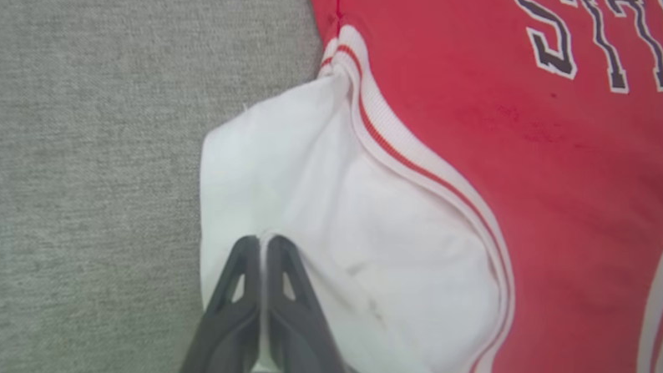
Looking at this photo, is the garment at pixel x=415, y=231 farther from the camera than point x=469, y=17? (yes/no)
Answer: no
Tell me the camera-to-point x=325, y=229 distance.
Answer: 13.5 centimetres
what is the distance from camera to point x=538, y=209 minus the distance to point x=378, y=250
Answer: 2.6 centimetres
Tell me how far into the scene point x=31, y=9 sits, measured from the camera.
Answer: 12.5 centimetres
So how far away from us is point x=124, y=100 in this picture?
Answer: 12.6 centimetres
